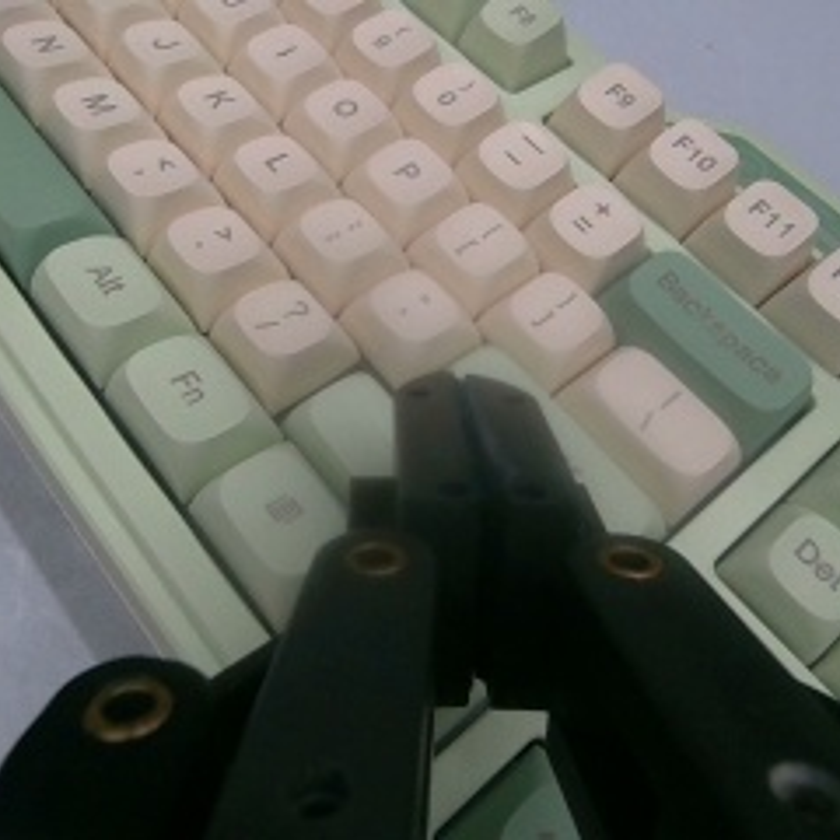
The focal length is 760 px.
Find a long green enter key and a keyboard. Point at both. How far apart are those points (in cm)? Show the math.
Long green enter key: at (677, 313), depth ≈ 12.7 cm
Keyboard: at (250, 208), depth ≈ 13.2 cm
Offset across the image ≈ 7.5 cm
Depth offset = 13.2 - 12.7 = 0.5 cm
Total distance = sqrt(offset across the image^2 + depth offset^2) = sqrt(7.5^2 + 0.5^2) = 7.5 cm
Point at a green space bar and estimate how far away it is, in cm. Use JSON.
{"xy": [22, 197], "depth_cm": 12.3}
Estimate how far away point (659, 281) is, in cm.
12.9
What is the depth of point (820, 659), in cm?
11.1
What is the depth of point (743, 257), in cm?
13.6
